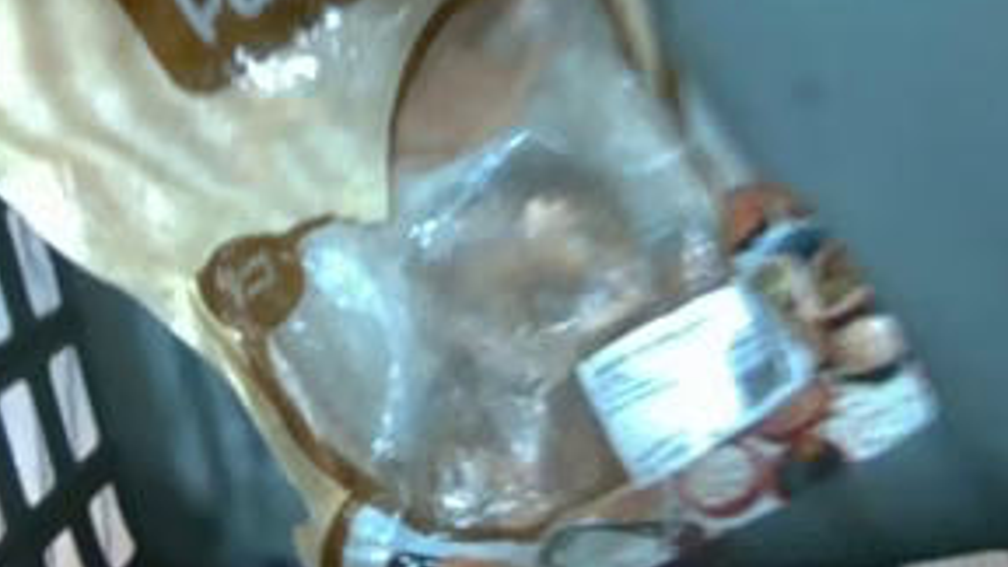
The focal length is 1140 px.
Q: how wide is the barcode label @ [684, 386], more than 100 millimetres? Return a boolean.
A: false
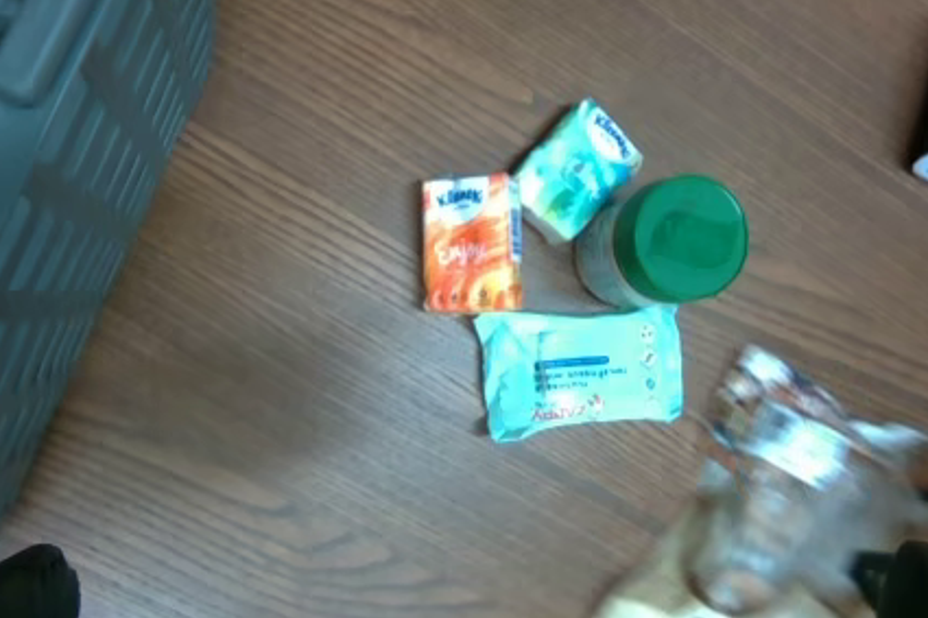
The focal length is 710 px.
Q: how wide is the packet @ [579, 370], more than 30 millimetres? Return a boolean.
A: true
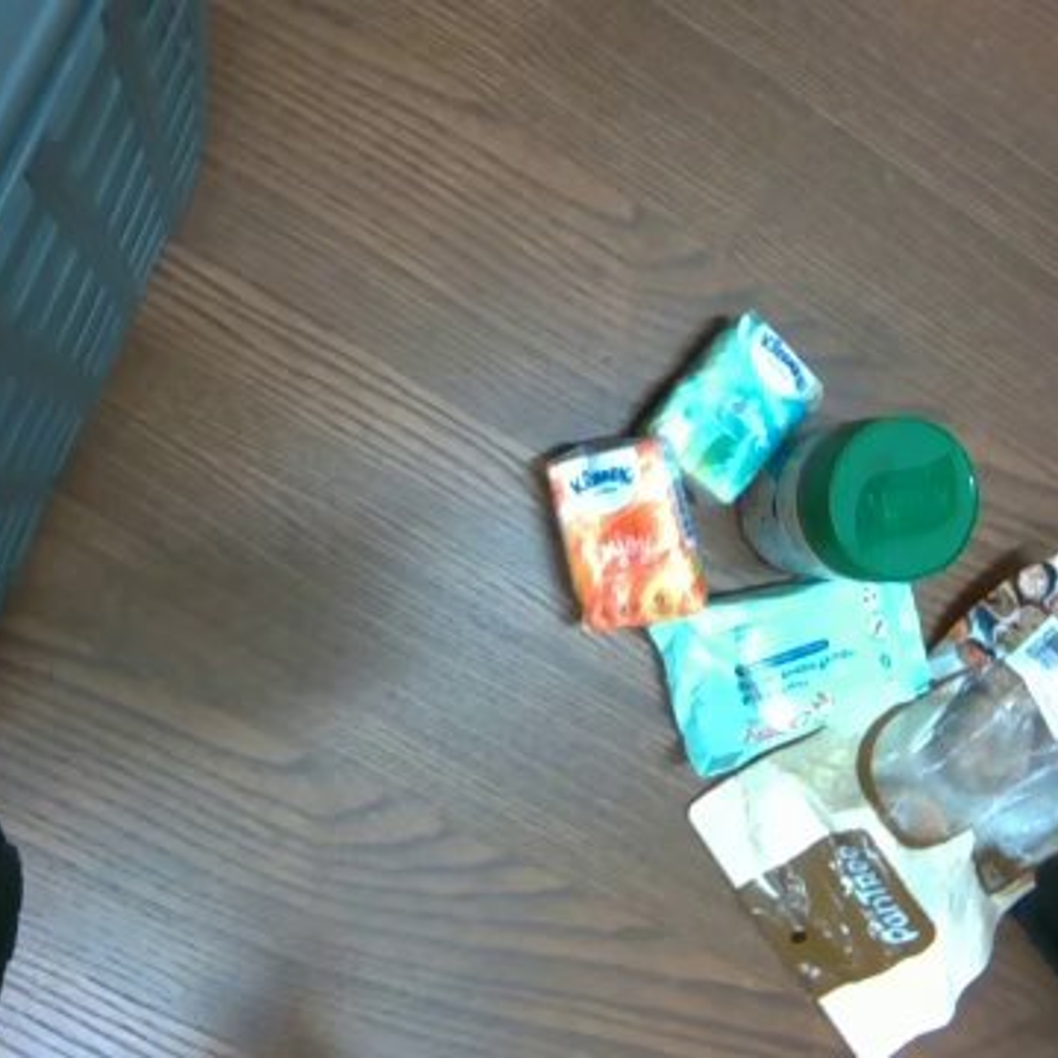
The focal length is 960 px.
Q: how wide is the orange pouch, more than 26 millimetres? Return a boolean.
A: true
